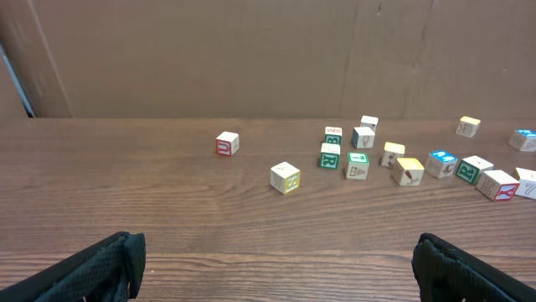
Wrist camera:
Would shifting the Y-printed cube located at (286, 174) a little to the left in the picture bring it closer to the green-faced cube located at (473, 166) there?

no

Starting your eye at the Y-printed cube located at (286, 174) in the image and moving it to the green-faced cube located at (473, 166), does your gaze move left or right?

right

